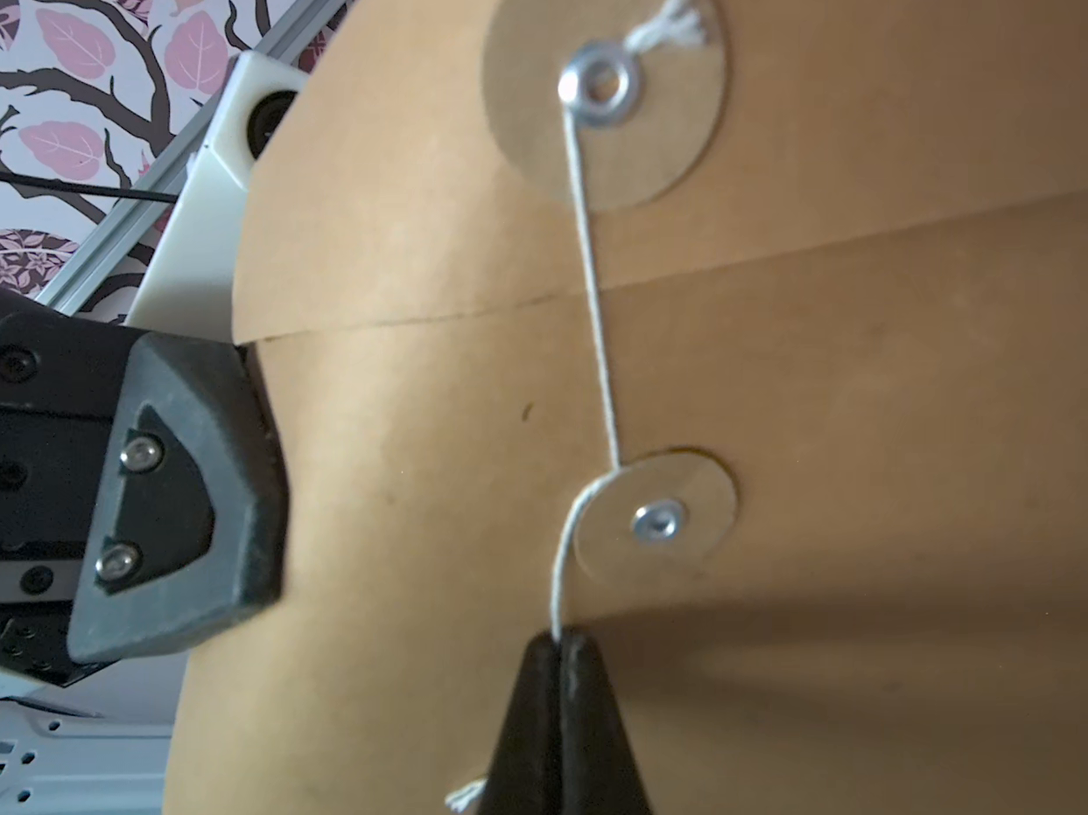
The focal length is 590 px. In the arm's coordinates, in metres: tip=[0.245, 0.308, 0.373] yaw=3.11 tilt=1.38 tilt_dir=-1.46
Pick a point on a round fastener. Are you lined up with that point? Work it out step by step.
Round fastener: at (141, 456)
Where the gripper would land if it went straight down: (559, 669)
Gap right in the picture ≈ -0.055 m
Gap up in the picture ≈ 0.028 m
Picture right, in the arm's axes = (cos(yaw), sin(yaw)) = (cos(3.11), sin(3.11)) = (-1.000, 0.032)
Picture up, in the arm's axes = (-sin(yaw), cos(yaw)) = (-0.032, -1.000)
Move = gap right × picture right + gap up × picture up = -0.055 × (-1.000, 0.032) + 0.028 × (-0.032, -1.000) = (0.054, -0.030) m
Goal = tip + move = (0.245, 0.308) + (0.054, -0.030) = (0.299, 0.278) m
Length of the move = √(0.054² + (-0.030)²) = 0.062 m
Lined up (within 0.02 m)? 0.062 ≥ 0.02, so no
